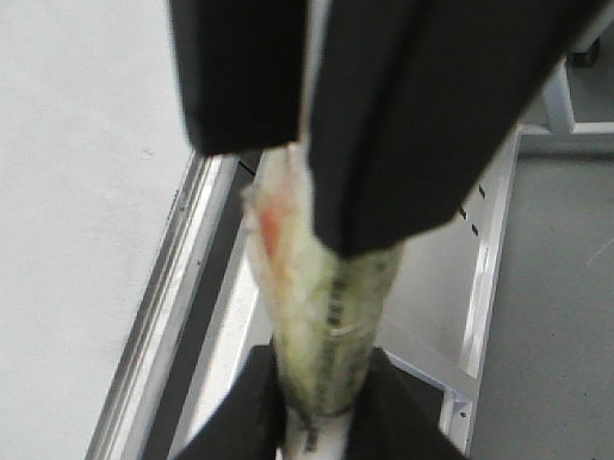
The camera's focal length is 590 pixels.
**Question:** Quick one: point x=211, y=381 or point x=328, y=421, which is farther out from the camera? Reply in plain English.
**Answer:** That's point x=211, y=381.

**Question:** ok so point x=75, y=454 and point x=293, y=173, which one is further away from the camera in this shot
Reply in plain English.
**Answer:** Point x=75, y=454.

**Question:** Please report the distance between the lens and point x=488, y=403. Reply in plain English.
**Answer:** 89.0 cm, roughly.

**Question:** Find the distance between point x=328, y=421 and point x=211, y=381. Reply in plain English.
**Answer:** They're about 13.9 cm apart.

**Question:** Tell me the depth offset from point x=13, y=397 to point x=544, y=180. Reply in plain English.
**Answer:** 83.3 cm more distance.

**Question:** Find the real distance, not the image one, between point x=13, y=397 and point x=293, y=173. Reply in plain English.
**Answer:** Around 11.9 cm.

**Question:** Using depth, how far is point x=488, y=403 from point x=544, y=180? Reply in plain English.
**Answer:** That's roughly 38.2 cm.

